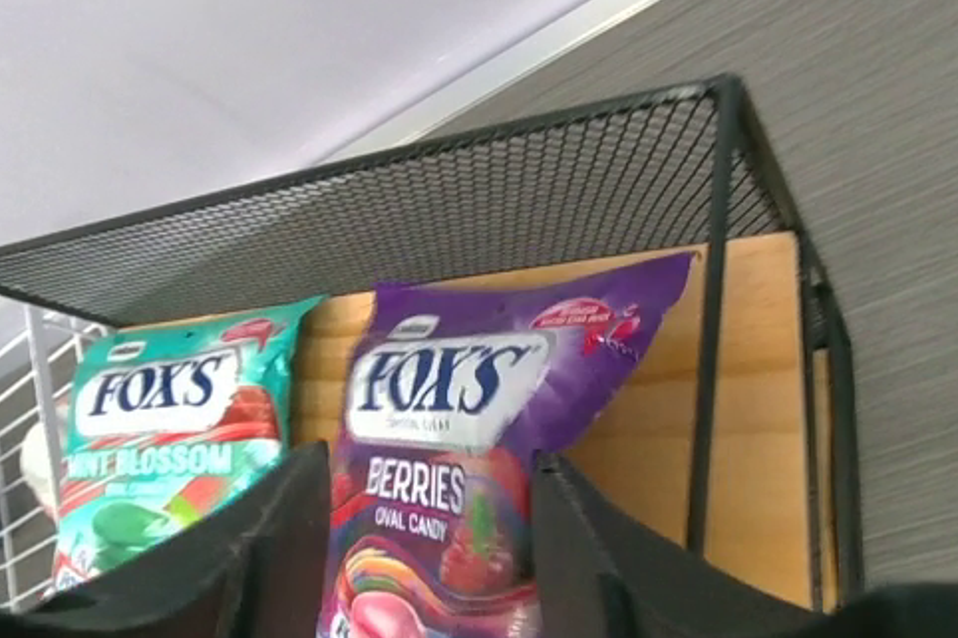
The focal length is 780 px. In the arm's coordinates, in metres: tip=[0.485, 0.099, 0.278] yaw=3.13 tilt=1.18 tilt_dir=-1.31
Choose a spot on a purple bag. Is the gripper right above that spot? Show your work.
Purple bag: at (456, 358)
Spot straight below the gripper: (735, 521)
Error right in the image ≈ -0.025 m
Error up in the image ≈ 0.037 m
Image right, in the arm's axes = (cos(yaw), sin(yaw)) = (cos(3.13), sin(3.13)) = (-1.000, 0.012)
Image up, in the arm's axes = (-sin(yaw), cos(yaw)) = (-0.012, -1.000)
Move = error right * image right + error up * image up = -0.025 * (-1.000, 0.012) + 0.037 * (-0.012, -1.000) = (0.025, -0.037) m
New position = tip + move = (0.485, 0.099) + (0.025, -0.037) = (0.510, 0.062) m
Length of the move = sqrt(0.025^2 + (-0.037)^2) = 0.045 m
Lined up (within 0.02 m)? 0.045 >= 0.02, so no
